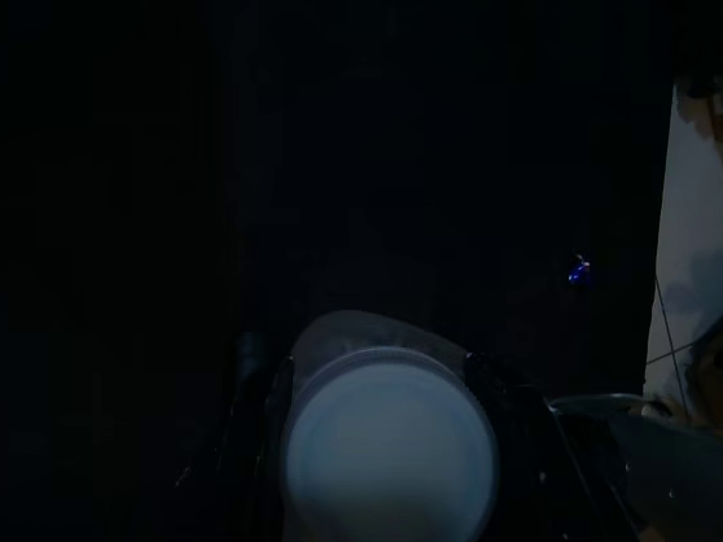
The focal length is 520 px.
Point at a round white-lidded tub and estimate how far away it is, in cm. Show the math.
Pixel: (390, 472)
Edge pixels: (281, 463), (496, 463)
Apparent size = 496 - 281 = 215 px
Real size ≈ 3.3 cm
Distance from the camera = focal length * real size / apparent size = 520 * 3.3 / 215 = 8.0 cm
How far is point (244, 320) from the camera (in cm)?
58.4
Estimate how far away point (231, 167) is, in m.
0.557
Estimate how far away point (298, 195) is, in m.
0.578
